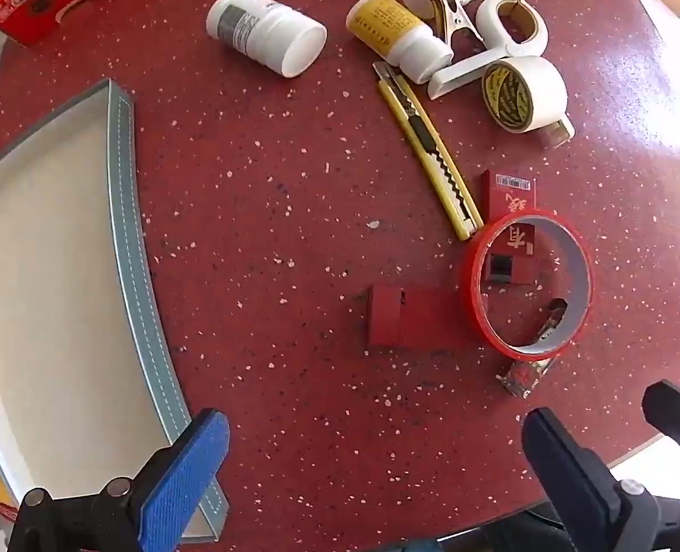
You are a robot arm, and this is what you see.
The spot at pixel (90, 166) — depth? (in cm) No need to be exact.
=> 15
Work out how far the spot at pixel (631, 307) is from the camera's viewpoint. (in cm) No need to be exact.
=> 14
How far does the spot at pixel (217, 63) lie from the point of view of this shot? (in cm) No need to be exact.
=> 15
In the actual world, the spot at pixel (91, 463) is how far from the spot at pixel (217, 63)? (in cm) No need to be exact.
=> 24
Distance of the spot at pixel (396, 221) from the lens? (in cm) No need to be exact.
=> 15
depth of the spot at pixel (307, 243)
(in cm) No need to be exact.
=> 15
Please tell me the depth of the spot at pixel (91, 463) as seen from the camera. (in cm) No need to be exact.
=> 16
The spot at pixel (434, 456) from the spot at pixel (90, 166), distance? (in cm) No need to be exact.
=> 24
